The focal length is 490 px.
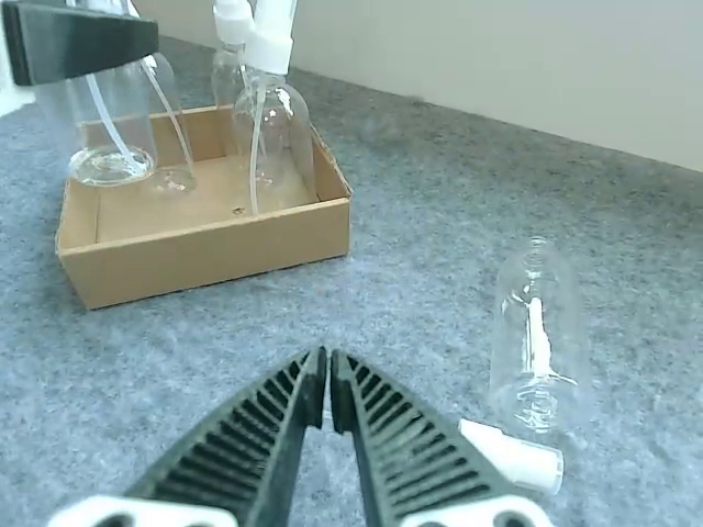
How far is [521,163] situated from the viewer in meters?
0.386

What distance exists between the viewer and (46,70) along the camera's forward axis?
159 millimetres

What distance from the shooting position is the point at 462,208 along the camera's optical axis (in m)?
0.343

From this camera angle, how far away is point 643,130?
15.06 inches

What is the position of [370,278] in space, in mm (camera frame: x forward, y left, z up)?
(291, -4, -8)

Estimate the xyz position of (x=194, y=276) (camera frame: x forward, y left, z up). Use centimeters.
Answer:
(27.4, 9.4, -0.7)

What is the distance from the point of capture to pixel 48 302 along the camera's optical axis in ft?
0.898

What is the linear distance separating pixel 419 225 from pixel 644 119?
0.202 meters

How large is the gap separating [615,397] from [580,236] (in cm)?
12.1

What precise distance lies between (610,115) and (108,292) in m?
0.376

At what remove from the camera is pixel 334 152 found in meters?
0.399

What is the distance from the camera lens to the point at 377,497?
0.264ft

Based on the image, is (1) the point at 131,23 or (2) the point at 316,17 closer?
(1) the point at 131,23

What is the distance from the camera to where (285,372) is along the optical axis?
0.118 meters

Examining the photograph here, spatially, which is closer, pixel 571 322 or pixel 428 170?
pixel 571 322

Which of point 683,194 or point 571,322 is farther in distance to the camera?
point 683,194

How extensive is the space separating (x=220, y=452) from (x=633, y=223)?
1.050ft

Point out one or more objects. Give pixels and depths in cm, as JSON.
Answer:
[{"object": "bare bottle", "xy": [535, 331], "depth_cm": 25.8}]
